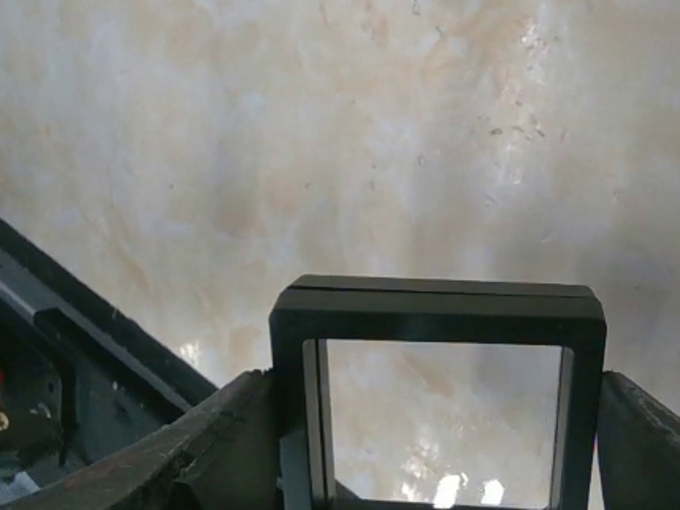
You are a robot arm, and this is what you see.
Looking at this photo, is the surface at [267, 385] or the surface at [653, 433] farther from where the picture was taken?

The surface at [267, 385] is the farther one.

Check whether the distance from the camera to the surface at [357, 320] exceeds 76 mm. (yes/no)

yes

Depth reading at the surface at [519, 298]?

Somewhere near 139 mm.

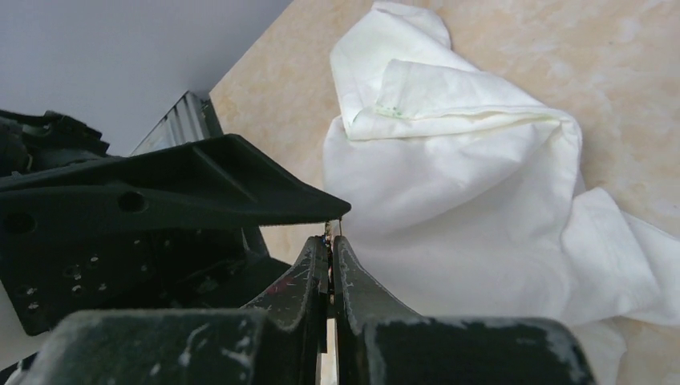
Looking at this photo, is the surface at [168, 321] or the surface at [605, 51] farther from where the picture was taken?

The surface at [605, 51] is the farther one.

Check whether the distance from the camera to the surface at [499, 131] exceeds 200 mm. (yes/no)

yes

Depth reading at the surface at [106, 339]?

Somewhere near 32 mm.

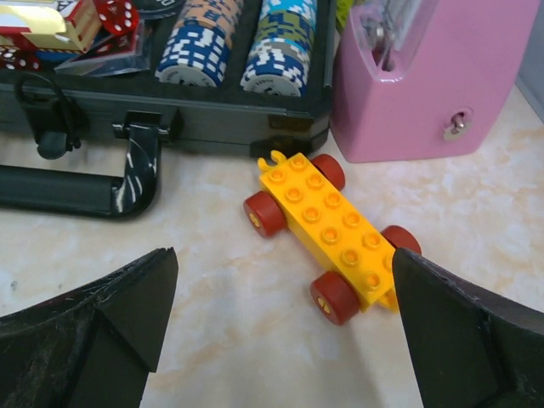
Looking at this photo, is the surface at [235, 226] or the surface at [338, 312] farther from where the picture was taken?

The surface at [235, 226] is the farther one.

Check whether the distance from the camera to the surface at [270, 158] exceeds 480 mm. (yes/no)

no

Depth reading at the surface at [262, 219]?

Somewhere near 212 mm.

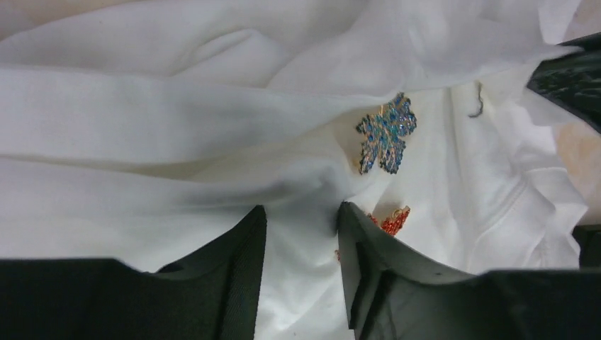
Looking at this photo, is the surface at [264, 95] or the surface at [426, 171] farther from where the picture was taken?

The surface at [426, 171] is the farther one.

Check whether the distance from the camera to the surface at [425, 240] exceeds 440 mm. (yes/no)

no

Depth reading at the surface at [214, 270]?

Somewhere near 70 mm.

